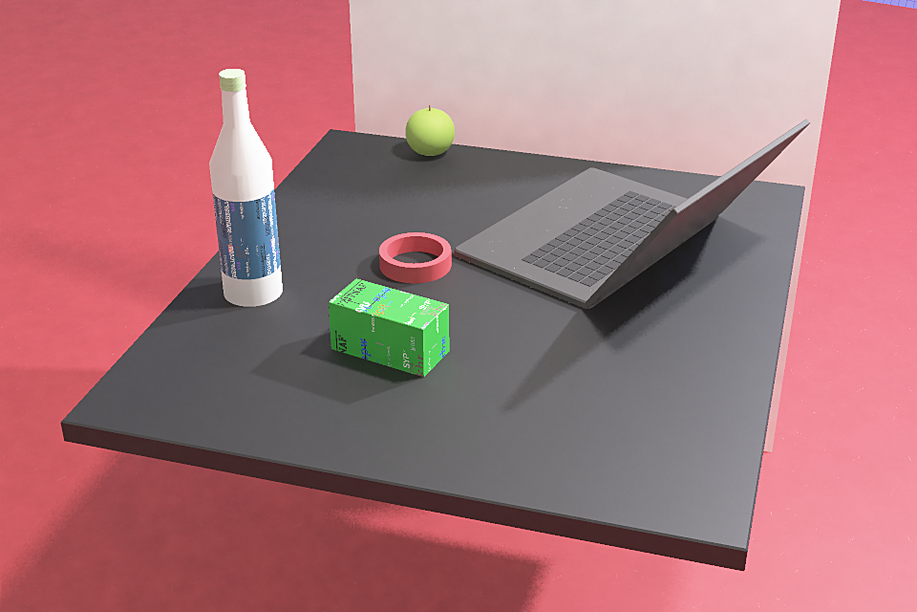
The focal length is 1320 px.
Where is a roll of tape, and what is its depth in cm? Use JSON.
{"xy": [415, 270], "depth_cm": 173.0}
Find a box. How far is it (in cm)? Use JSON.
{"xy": [389, 327], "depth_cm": 154.3}
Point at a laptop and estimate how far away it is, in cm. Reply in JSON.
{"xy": [605, 229], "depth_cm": 183.8}
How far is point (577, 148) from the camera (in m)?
2.21
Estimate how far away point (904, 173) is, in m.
3.40
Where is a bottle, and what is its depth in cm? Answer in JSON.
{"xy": [244, 203], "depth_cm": 161.5}
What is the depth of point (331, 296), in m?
1.71
